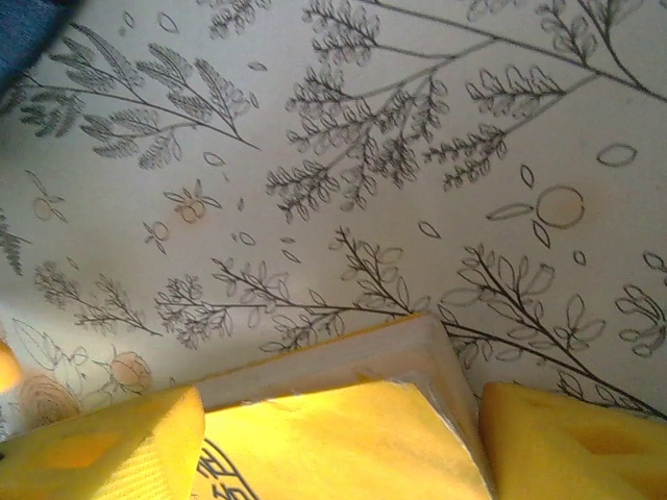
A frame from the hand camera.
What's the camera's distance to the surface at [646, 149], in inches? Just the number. 3.0
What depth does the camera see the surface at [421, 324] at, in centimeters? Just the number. 9.8
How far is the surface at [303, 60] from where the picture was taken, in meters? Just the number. 0.096
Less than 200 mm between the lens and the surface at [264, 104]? yes
